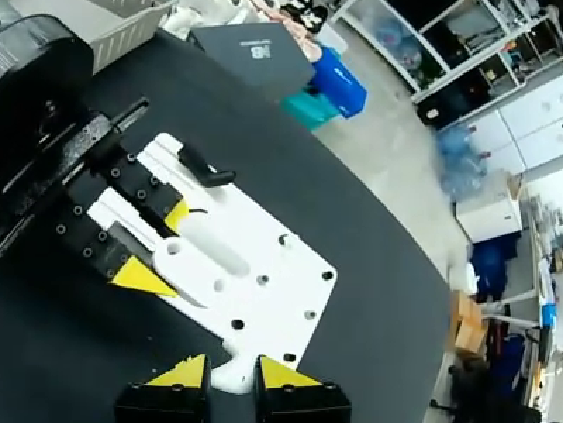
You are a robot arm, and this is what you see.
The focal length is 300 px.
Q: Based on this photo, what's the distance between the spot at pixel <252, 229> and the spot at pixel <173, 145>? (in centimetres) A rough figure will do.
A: The distance is about 14cm.
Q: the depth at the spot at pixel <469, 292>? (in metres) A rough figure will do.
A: 1.97m or so.
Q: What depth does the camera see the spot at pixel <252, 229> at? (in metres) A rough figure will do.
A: Roughly 0.35m.
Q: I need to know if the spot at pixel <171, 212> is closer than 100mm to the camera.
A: no
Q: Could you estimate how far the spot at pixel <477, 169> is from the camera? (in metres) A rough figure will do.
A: Around 2.27m.
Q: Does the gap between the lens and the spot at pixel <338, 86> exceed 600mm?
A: yes
